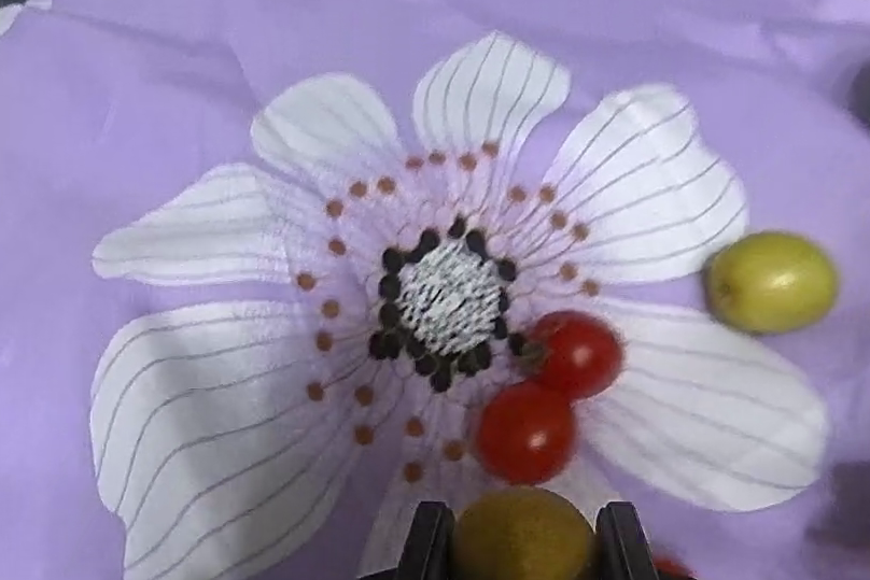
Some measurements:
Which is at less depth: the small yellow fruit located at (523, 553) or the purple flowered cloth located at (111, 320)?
small yellow fruit
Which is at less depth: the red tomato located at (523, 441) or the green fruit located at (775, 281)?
red tomato
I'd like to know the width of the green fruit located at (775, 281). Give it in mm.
33
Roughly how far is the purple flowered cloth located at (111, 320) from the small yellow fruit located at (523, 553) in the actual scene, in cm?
13.8
